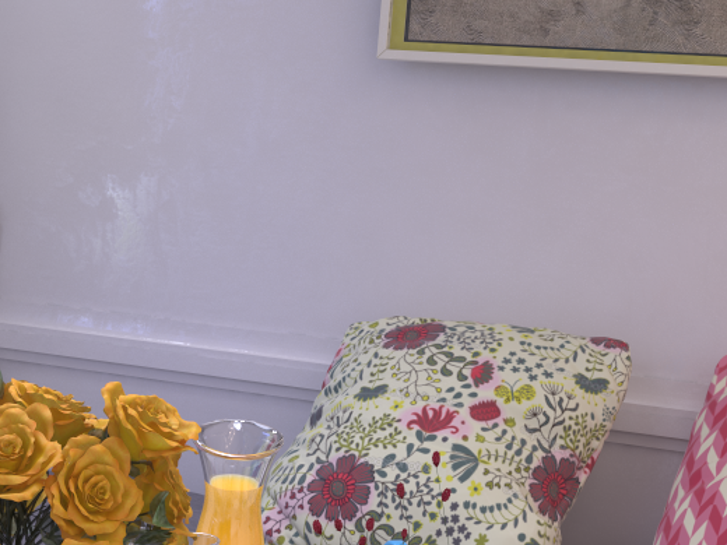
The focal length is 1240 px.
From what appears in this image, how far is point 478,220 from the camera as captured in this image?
244 centimetres

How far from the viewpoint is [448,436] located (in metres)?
2.04

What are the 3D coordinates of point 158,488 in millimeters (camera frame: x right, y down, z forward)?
(-151, 160, 939)

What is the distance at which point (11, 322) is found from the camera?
9.28 feet

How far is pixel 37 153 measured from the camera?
9.21ft

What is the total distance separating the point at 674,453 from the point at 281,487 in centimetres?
75

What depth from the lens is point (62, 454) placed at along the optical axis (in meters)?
0.90

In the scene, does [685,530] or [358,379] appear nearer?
[685,530]

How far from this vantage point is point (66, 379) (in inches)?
110

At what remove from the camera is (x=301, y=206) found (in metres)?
2.58

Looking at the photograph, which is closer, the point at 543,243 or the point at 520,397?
the point at 520,397

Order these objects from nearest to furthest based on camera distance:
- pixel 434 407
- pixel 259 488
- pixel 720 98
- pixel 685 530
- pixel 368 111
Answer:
pixel 259 488, pixel 685 530, pixel 434 407, pixel 720 98, pixel 368 111

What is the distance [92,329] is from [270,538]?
87 centimetres

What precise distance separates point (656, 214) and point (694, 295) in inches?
6.7

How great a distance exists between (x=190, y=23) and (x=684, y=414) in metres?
1.31

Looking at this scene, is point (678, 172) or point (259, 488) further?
point (678, 172)

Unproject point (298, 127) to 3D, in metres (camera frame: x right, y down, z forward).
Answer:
(-0.13, -0.30, 2.58)

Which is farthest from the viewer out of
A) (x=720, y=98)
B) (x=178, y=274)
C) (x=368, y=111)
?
(x=178, y=274)

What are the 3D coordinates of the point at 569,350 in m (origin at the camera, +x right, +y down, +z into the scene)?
(0.37, 0.14, 2.18)

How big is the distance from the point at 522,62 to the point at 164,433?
1.56 meters

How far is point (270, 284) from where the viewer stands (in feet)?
8.56

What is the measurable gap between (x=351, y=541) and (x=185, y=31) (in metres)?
1.20

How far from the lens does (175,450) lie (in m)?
0.92
